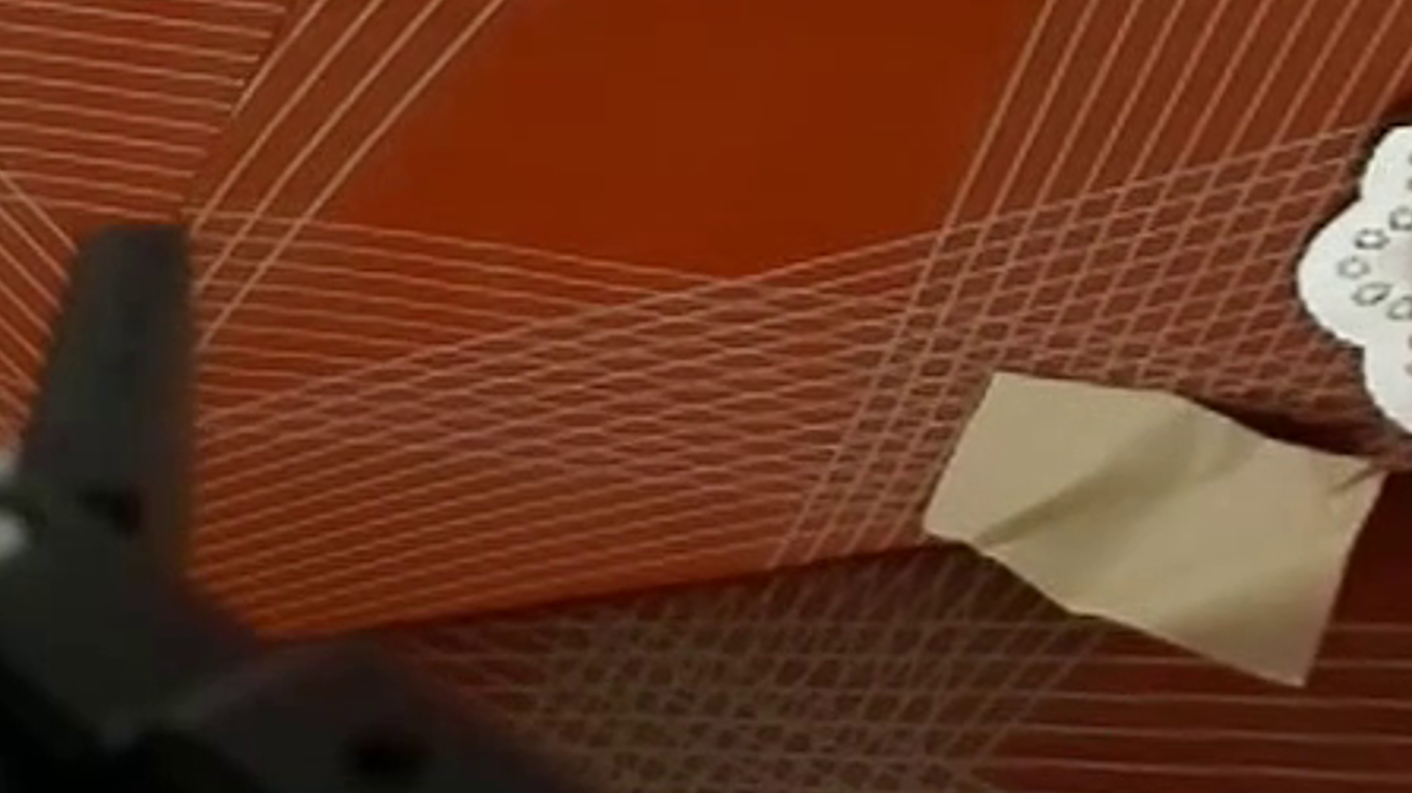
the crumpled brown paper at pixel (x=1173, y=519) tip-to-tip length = 6.4 inches
